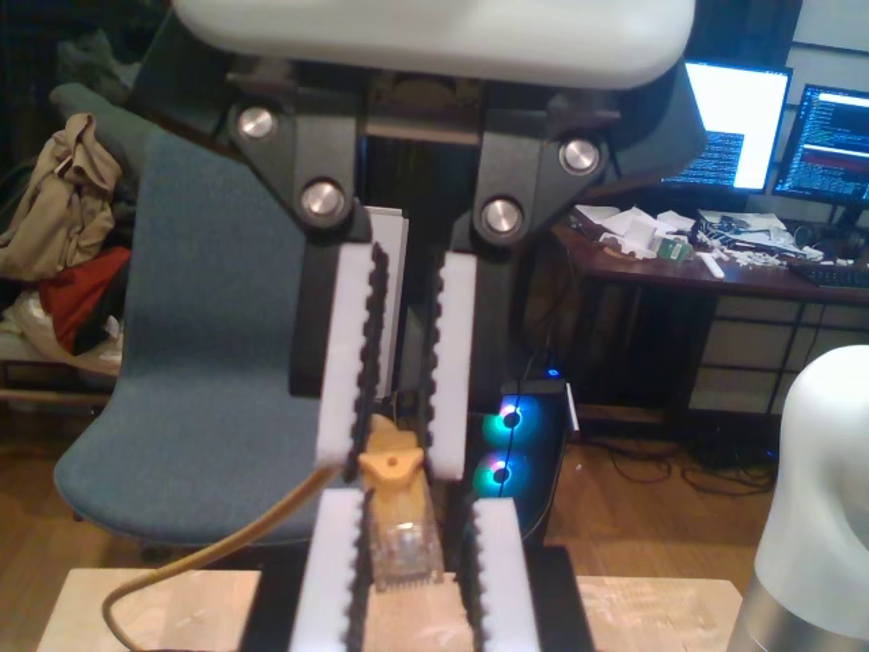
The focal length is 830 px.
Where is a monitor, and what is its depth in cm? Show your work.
Location: (740, 101)
Endpoints: (715, 188), (739, 66)
Size in the image = √((739 - 715)² + (188 - 66)²) = 124 px
Actual size ≈ 29.4 cm
Distance = focal length · actual size / size in the image = 830 · 29.4 / 124 = 196.8 cm
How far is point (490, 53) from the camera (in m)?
0.131
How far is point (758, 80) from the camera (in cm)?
202.2
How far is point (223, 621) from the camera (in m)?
0.647
